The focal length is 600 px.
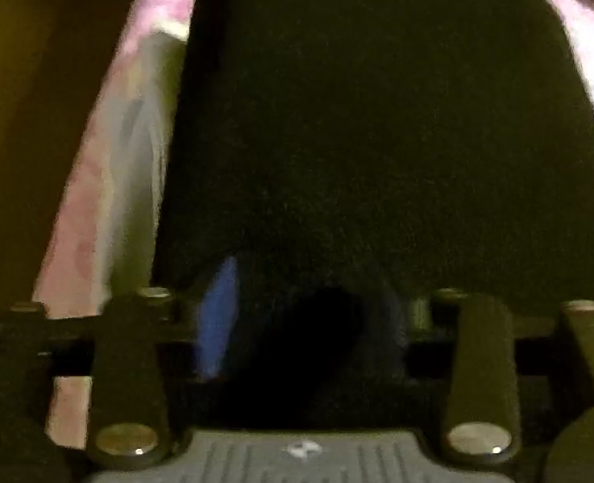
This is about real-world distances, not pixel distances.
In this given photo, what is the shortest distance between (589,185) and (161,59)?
21.2 cm

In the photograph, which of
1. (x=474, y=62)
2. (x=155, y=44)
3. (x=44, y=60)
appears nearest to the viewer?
(x=474, y=62)

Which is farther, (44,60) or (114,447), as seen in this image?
(44,60)

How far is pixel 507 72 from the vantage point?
0.256 m

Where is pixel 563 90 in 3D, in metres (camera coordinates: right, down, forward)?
(0.128, -0.068, 0.262)

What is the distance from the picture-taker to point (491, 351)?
3.29 inches

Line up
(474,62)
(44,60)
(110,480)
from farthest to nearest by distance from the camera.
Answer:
(44,60) > (474,62) > (110,480)

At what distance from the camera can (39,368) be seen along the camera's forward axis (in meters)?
0.081

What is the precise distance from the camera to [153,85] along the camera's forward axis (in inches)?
11.07

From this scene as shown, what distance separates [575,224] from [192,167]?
15.4 centimetres

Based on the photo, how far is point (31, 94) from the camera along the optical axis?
2.811 feet

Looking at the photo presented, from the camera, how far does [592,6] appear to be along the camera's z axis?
0.639 meters

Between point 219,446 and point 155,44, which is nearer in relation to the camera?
point 219,446

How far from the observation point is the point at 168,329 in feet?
0.317

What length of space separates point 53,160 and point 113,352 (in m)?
0.829

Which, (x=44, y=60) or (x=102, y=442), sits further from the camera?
(x=44, y=60)

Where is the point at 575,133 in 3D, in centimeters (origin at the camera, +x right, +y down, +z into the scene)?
(12.6, -4.5, 25.1)

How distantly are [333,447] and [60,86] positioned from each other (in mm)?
930

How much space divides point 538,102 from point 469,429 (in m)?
0.223

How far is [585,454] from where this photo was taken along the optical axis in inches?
2.36

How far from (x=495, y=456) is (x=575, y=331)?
34 millimetres

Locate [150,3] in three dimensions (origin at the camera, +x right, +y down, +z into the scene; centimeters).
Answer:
(-10.4, -16.4, 39.3)

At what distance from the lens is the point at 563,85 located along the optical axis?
264 millimetres
